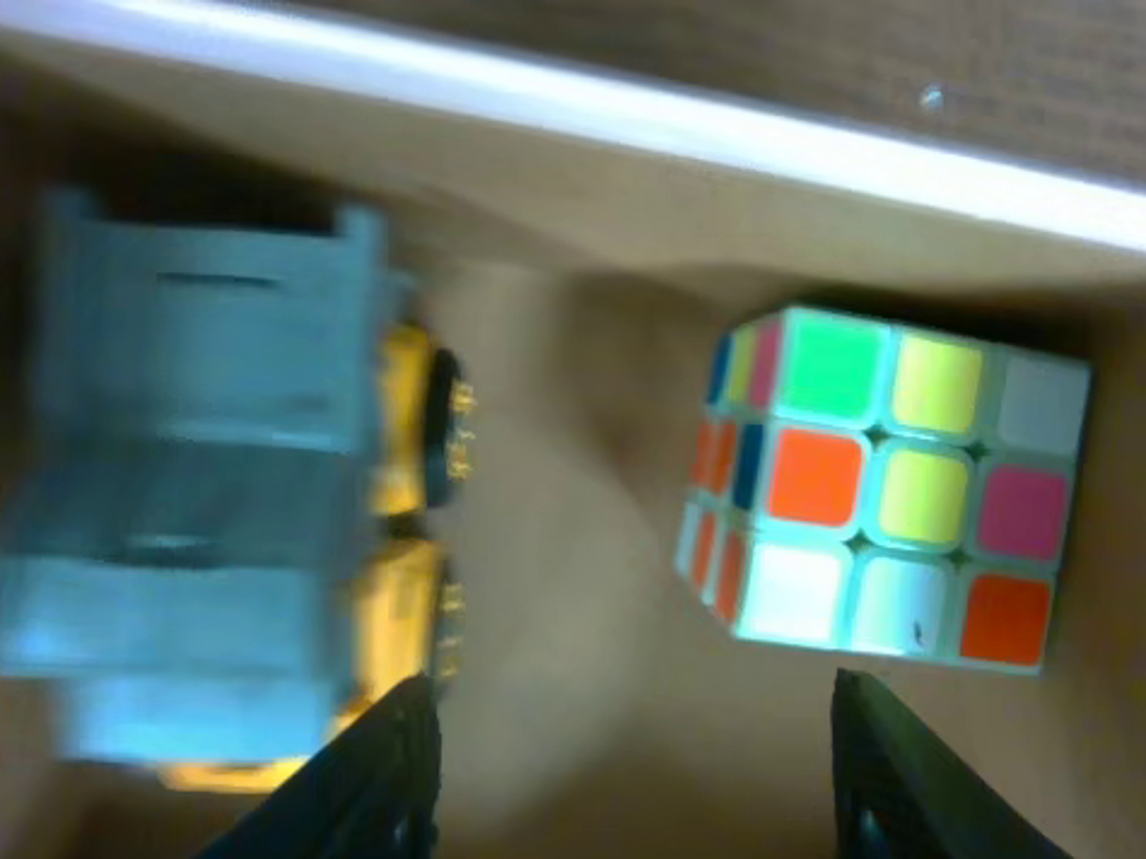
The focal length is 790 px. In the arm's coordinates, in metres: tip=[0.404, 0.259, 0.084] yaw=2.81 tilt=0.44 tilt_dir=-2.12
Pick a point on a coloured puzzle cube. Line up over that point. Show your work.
Coloured puzzle cube: at (891, 435)
Where the gripper would land: (576, 578)
Error right in the picture ≈ 0.050 m
Error up in the picture ≈ 0.035 m
Picture right, in the arm's axes = (cos(yaw), sin(yaw)) = (cos(2.81), sin(2.81)) = (-0.946, 0.326)
Picture up, in the arm's axes = (-sin(yaw), cos(yaw)) = (-0.326, -0.946)
Move = error right × picture right + error up × picture up = 0.050 × (-0.946, 0.326) + 0.035 × (-0.326, -0.946) = (-0.059, -0.017) m
Goal = tip + move = (0.404, 0.259) + (-0.059, -0.017) = (0.345, 0.242) m
Distance to move = √((-0.059)² + (-0.017)²) = 0.061 m
Lined up already (within 0.02 m)? 0.061 ≥ 0.02, so no
